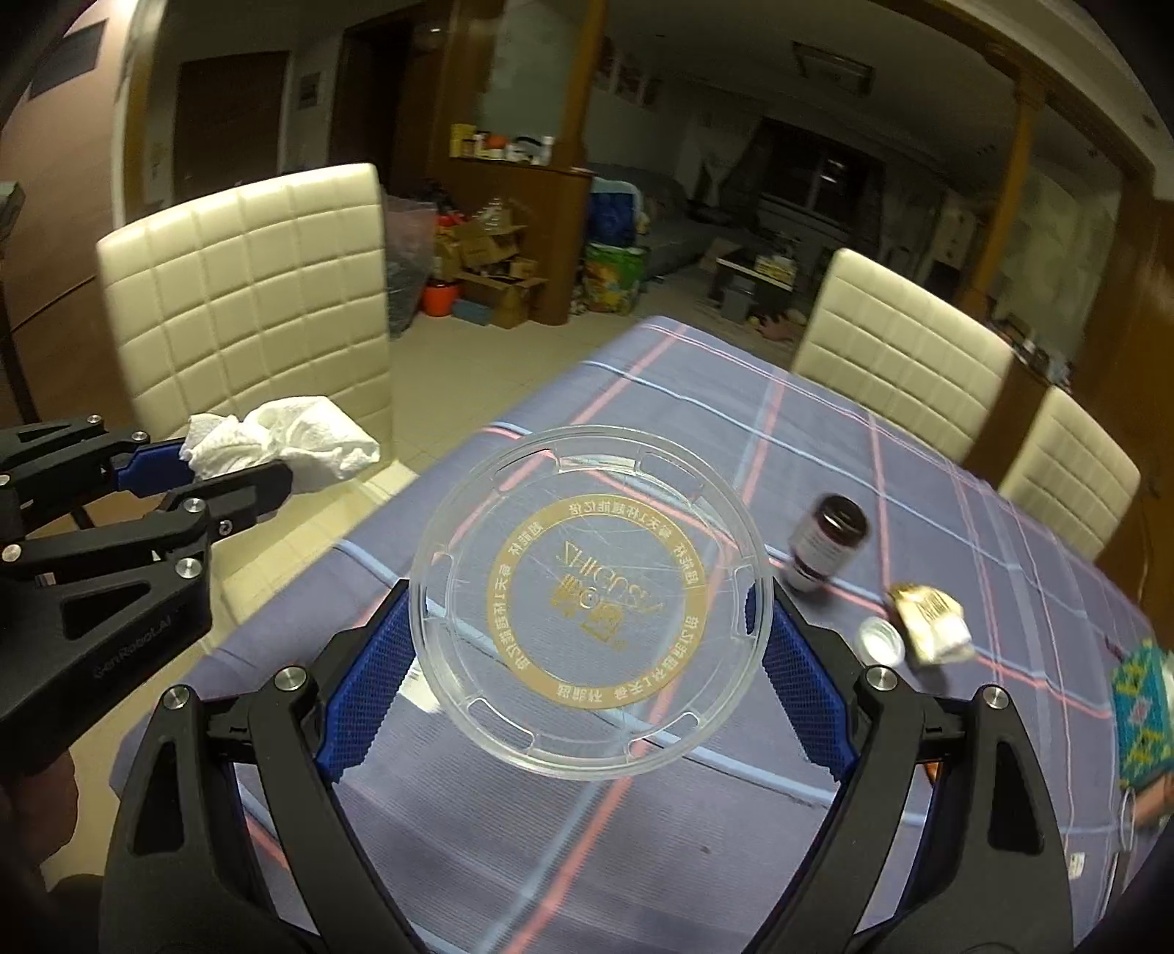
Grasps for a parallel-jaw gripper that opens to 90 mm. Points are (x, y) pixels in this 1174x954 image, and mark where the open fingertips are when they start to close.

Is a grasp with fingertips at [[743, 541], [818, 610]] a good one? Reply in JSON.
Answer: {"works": false, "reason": "misses"}

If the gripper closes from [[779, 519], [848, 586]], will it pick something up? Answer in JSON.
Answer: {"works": true}

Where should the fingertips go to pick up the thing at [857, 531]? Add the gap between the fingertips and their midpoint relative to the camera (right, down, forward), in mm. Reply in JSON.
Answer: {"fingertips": [[787, 516], [857, 574]], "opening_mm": 66, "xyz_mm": [165, 52, 282]}

